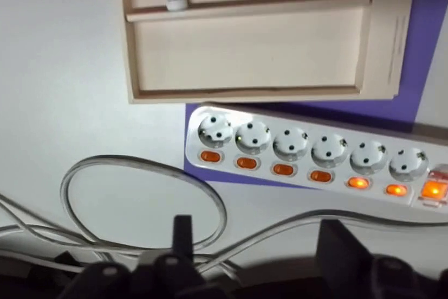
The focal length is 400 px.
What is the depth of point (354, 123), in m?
0.448
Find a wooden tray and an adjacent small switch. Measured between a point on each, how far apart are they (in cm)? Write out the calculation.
Wooden tray: at (381, 58), depth ≈ 40.5 cm
Adjacent small switch: at (396, 189), depth ≈ 44.2 cm
Gap across the image ≈ 13.7 cm
Depth gap = 44.2 - 40.5 = 3.7 cm
Straight-line distance = sqrt(gap across the image^2 + depth gap^2) = sqrt(13.7^2 + 3.7^2) = 14.2 cm
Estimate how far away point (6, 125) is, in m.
0.501
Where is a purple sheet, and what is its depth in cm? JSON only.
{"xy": [421, 68], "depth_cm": 41.7}
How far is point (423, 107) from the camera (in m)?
0.433
